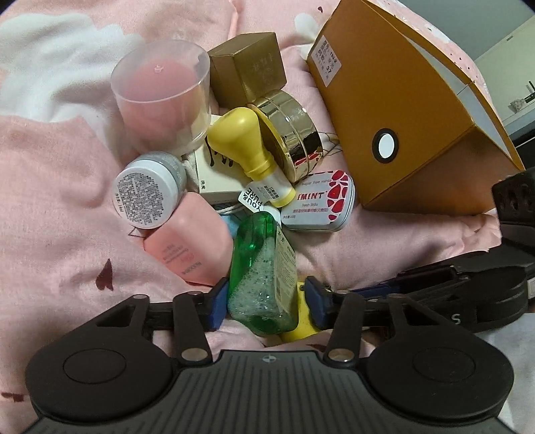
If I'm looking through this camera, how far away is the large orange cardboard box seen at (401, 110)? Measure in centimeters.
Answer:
about 14.8 centimeters
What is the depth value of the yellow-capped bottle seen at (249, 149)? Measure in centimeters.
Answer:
about 16.2 centimeters
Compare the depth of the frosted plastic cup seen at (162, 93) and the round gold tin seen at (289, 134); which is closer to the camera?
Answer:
the frosted plastic cup
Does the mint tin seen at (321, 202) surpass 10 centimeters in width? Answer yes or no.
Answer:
no
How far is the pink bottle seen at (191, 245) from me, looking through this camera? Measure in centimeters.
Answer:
about 13.8 centimeters
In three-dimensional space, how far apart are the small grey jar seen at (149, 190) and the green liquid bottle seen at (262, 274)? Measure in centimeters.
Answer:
about 7.6 centimeters
